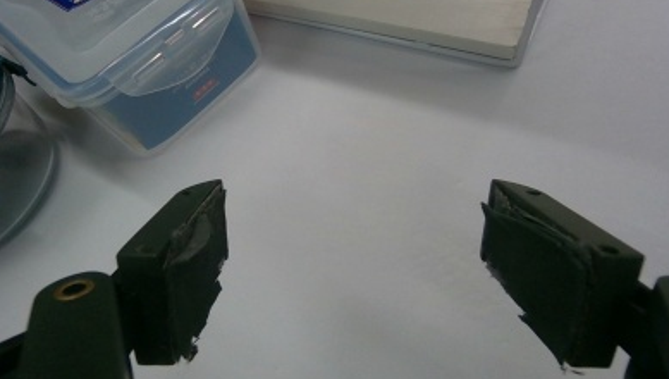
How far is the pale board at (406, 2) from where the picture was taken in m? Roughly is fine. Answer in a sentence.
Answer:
It's about 0.25 m away.
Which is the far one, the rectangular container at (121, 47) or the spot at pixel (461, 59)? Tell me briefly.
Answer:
Looks like the spot at pixel (461, 59).
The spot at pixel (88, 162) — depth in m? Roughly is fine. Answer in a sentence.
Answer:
It's roughly 0.25 m from the lens.
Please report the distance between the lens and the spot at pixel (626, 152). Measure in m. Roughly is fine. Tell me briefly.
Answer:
0.19 m or so.
